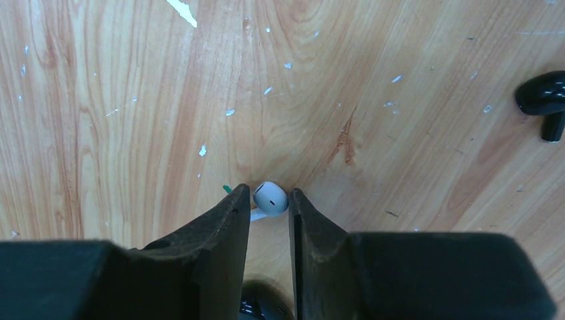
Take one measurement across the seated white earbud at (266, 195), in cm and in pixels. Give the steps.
Actual size ≈ 1.9 cm
Endpoints: (264, 182), (270, 216)
Size in pixels = √((270 - 264)² + (216 - 182)²) = 35 px
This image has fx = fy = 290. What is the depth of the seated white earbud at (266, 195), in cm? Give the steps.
Depth = focal length · actual size / size in pixels = 290 · 1.9 / 35 = 15.7 cm
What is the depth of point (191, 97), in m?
0.13
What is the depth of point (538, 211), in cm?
13.8
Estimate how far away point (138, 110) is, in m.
0.14
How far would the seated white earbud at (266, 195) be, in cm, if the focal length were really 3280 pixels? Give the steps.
Depth = focal length · actual size / size in pixels = 3280 · 1.9 / 35 = 178.1 cm
